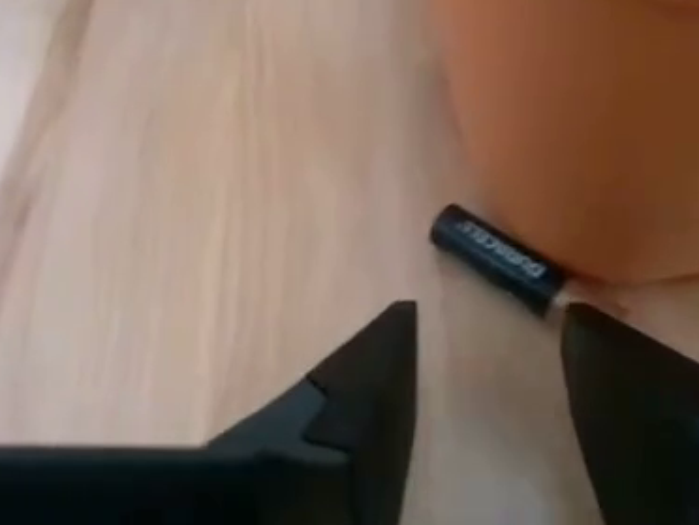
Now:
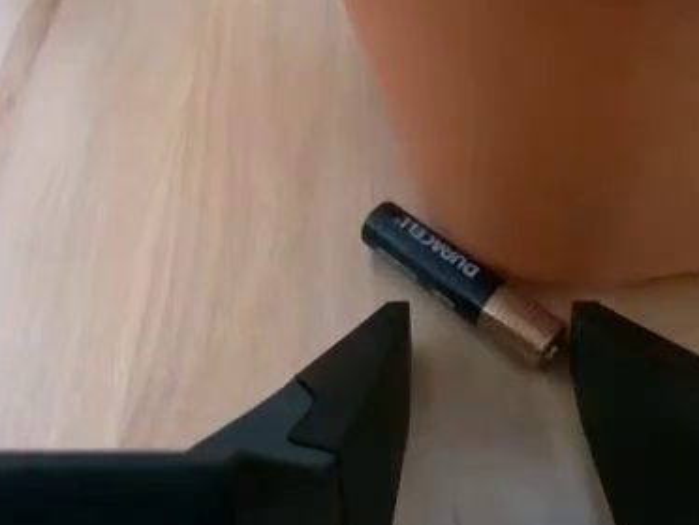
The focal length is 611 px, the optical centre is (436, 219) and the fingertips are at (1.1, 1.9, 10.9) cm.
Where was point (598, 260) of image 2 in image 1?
[651, 258]
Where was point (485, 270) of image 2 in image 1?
[551, 269]
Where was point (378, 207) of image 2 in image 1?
[444, 210]
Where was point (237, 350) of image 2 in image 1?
[317, 339]
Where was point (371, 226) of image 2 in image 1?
[439, 229]
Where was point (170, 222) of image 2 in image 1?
[234, 220]
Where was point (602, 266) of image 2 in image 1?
[654, 263]
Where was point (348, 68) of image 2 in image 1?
[393, 71]
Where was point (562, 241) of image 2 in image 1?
[624, 237]
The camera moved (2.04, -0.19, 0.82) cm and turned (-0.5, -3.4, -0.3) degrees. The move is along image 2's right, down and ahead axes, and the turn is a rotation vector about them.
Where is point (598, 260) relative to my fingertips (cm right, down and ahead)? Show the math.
Same point in image 1: (651, 258)
Lens distortion: small
Without the rotation = (651, 258) rotated by (0.5, 3.4, 0.3) degrees = (692, 255)
Shift in x = 692 - 598 = 94 px
Pixels from centre = 692 - 436 = 256 px
Depth = (focal length * move right - pixels from centre * move ahead) / shift = (611 * 2.04 - 256 * 0.82) / 94 = (1246.44 - 209.92) / 94 = 1036.52 / 94 = 11.0 cm
Right of the camera = (x - centre x) * depth / focal length = (598 - 436) * 11.0 / 611 = 2.9 cm
Down from the camera = (y - centre y) * depth / focal length = (260 - 219) * 11.0 / 611 = 0.7 cm
Offset = (right, down, depth) - fingertips = (2.9, 0.7, 11.0) - (1.1, 1.9, 10.9) = (1.8, -1.2, 0.1) cm
Between the fingers? maybe
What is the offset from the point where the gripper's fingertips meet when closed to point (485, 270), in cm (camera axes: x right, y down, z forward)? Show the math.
Same point in image 1: (551, 269)
Lens distortion: small
Without the rotation = (551, 269) rotated by (0.5, 3.4, 0.3) degrees = (589, 265)
Shift in x = 589 - 485 = 104 px
Pixels from centre = 589 - 436 = 153 px
Depth = (focal length * move right - pixels from centre * move ahead) / shift = (611 * 2.04 - 153 * 0.82) / 104 = (1246.44 - 125.46) / 104 = 1120.98 / 104 = 10.8 cm
Right of the camera = (x - centre x) * depth / focal length = (485 - 436) * 10.8 / 611 = 0.9 cm
Down from the camera = (y - centre y) * depth / focal length = (270 - 219) * 10.8 / 611 = 0.9 cm
Offset = (right, down, depth) - fingertips = (0.9, 0.9, 10.8) - (1.1, 1.9, 10.9) = (-0.2, -1.0, -0.1) cm
Between the fingers? yes
